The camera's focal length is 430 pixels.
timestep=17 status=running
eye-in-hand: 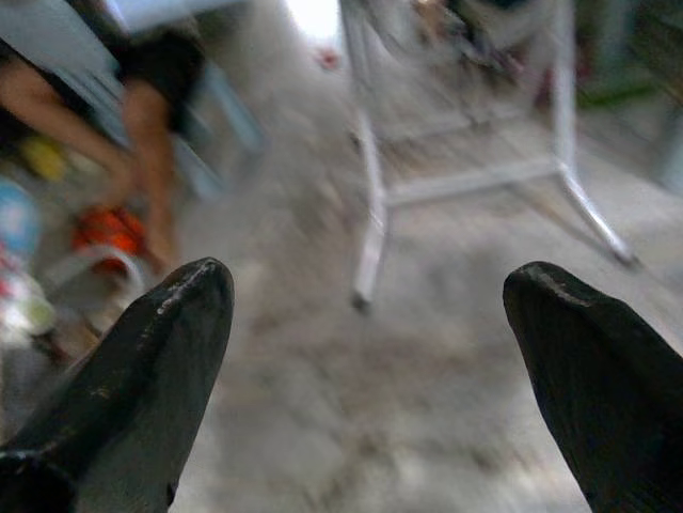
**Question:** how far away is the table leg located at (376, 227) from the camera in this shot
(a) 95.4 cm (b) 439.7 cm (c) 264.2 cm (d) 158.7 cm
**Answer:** a

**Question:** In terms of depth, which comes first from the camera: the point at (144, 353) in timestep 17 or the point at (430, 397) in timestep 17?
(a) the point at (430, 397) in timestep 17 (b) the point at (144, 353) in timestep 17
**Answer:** b

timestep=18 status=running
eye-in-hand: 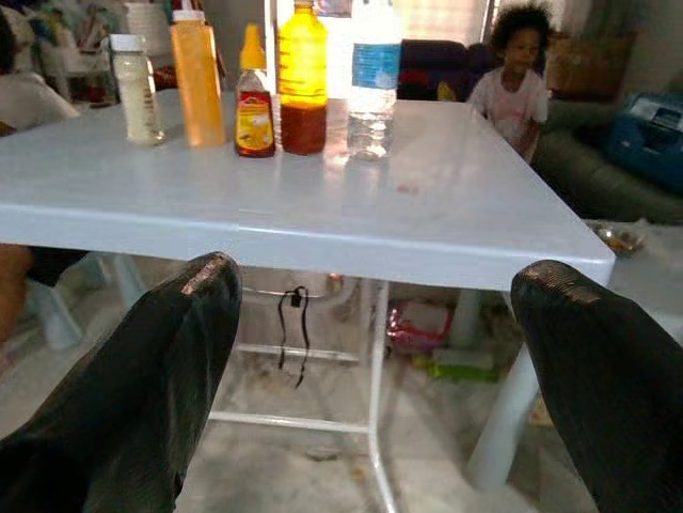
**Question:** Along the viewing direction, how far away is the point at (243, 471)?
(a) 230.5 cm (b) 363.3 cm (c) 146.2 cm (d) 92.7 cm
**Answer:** d

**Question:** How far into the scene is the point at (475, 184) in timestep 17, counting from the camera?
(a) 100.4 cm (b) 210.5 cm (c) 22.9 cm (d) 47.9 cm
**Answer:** a

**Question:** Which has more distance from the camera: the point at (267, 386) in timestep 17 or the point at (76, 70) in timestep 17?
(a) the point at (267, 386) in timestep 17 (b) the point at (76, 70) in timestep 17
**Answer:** b

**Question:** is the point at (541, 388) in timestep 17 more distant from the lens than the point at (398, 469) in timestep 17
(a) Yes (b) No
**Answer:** b

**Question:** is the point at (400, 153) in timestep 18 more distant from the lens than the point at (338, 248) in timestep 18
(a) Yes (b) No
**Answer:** a

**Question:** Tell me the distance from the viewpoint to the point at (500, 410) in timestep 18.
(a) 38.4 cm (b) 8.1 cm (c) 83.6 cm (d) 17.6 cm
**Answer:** c

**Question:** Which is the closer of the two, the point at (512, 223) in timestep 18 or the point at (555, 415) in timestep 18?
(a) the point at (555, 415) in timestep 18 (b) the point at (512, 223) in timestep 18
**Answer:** a

